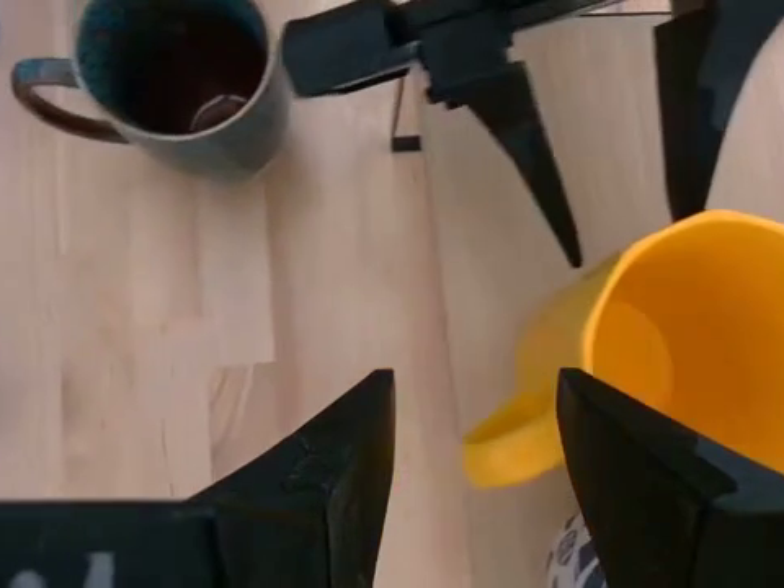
Which border of the frame, right or left, lies furthest from the handle near (46, 71)?
right
If this photo were mirrored horizontally, would the handle near (46, 71) appear to the left or right of the yellow mug near (721, 324)?
right
With a gradient filter shading the upper part of the frame, which of the yellow mug near (721, 324) or the handle near (46, 71) receives heavier shading?
the handle
Should a centred tool travel towards or away from the left side of the frame to grab the yellow mug near (721, 324)?
away from
